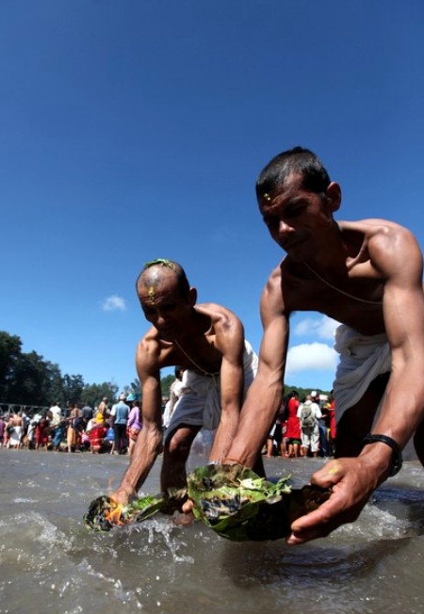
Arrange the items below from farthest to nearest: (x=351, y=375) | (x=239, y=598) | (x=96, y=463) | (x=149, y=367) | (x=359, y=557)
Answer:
(x=96, y=463) → (x=149, y=367) → (x=351, y=375) → (x=359, y=557) → (x=239, y=598)

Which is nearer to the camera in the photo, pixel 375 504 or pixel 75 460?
pixel 375 504

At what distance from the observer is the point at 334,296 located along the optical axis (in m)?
2.51

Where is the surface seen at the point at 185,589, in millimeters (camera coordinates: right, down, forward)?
(-77, 812, 1405)

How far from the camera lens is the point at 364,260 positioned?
2288mm

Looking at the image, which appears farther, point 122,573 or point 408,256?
point 408,256

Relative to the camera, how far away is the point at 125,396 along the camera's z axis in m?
12.4

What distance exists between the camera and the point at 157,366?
3.48 metres

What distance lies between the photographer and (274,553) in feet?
5.96

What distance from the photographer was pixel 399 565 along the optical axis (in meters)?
1.57

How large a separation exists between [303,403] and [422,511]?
24.7 ft

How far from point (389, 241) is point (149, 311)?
145 cm

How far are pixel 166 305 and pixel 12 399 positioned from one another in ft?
274

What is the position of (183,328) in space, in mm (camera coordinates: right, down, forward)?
(-187, 138, 3177)

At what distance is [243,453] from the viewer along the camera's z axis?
196 cm

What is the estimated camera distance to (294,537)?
1232mm

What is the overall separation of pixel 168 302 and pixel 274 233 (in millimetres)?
1016

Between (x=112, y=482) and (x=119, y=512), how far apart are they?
122 inches

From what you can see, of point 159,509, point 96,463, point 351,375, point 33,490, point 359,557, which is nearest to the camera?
point 359,557

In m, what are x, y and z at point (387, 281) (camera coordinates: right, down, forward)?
(0.73, -0.11, 2.02)

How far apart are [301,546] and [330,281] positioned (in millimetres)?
1201

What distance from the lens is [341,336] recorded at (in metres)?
2.98

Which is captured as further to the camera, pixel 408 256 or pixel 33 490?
pixel 33 490
